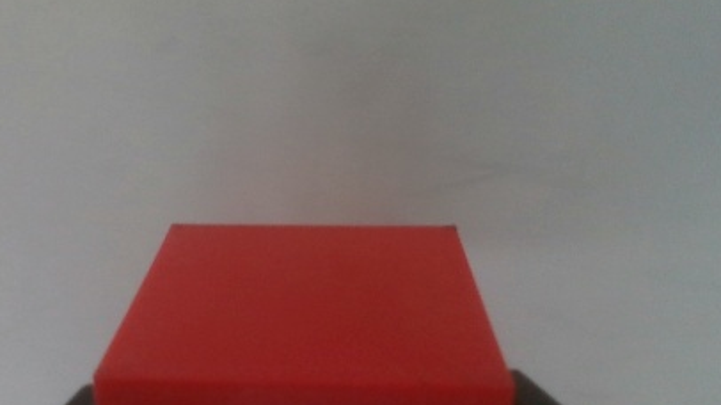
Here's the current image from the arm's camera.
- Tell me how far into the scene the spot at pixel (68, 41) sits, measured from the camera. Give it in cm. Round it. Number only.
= 16
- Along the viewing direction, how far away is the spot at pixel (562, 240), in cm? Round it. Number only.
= 18
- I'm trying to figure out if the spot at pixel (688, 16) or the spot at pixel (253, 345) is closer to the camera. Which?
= spot at pixel (253, 345)
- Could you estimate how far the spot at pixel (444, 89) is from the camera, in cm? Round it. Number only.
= 17
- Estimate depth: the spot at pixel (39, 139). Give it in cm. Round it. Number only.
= 17
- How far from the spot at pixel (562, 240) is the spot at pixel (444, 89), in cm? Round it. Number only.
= 4
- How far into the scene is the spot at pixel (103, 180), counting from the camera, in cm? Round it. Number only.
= 17
